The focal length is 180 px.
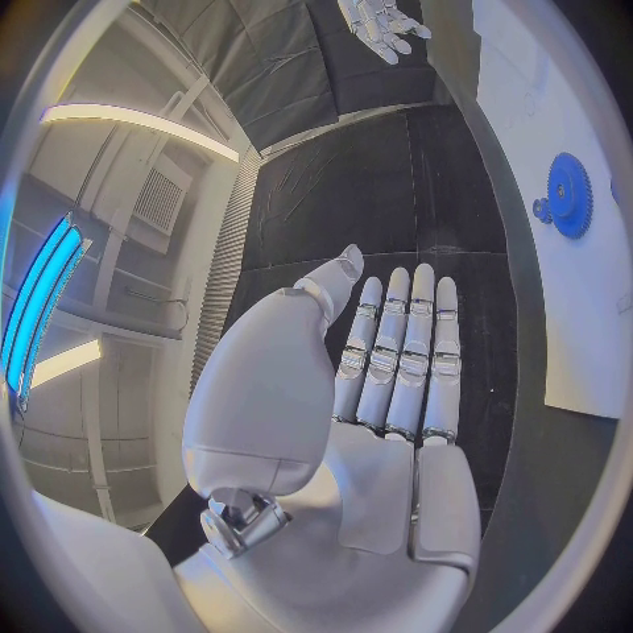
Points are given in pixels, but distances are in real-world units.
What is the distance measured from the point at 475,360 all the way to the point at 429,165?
76.0cm

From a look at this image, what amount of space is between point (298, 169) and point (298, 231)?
43.5 centimetres

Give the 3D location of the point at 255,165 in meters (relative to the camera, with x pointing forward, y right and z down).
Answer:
(1.371, -0.599, -1.143)

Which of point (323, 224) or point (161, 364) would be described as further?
point (161, 364)

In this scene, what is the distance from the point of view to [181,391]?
148.7 centimetres

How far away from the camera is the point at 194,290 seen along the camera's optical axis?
158.7 centimetres

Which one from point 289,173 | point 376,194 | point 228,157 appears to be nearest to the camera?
point 376,194

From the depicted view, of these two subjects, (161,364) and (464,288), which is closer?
(464,288)

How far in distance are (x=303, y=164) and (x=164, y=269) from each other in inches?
72.56

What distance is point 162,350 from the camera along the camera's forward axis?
1.596 meters

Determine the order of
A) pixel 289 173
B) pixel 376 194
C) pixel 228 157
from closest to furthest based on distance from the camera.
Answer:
1. pixel 376 194
2. pixel 289 173
3. pixel 228 157

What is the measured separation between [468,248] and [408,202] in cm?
32.1

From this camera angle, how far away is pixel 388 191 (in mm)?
761

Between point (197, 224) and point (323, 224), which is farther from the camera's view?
point (197, 224)

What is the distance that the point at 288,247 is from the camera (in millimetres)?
1017

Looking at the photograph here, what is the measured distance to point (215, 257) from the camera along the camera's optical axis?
1447 mm

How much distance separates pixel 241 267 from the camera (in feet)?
3.990

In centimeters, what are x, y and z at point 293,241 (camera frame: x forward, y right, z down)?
(100.0, -15.3, -35.9)

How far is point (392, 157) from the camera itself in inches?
30.22

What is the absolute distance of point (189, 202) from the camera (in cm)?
169.4

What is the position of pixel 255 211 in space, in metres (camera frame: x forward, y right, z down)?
(1.237, -0.498, -0.663)

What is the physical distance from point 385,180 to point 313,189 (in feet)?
1.444

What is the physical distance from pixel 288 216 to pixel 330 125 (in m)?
0.659
